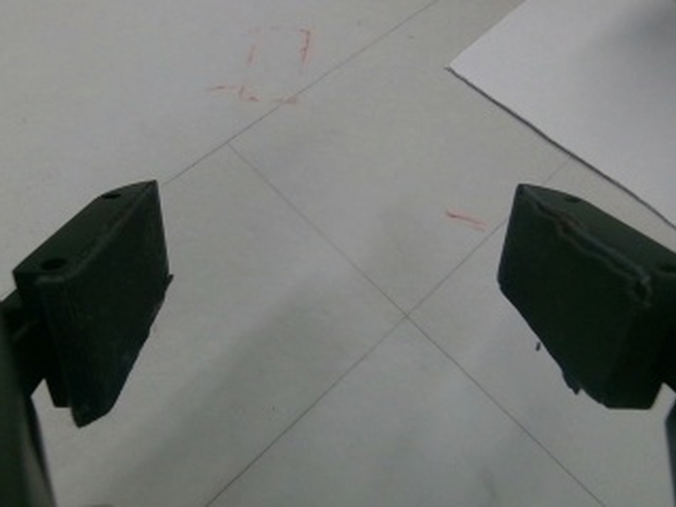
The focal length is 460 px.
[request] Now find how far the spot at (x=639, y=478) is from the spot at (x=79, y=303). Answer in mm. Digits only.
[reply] 147
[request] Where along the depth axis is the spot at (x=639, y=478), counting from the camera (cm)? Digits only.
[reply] 13.0
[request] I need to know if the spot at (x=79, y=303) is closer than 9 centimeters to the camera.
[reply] yes
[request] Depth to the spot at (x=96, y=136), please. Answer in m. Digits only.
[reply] 0.169
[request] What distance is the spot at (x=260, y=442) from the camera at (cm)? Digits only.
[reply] 12.8
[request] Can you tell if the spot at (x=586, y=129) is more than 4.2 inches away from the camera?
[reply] yes
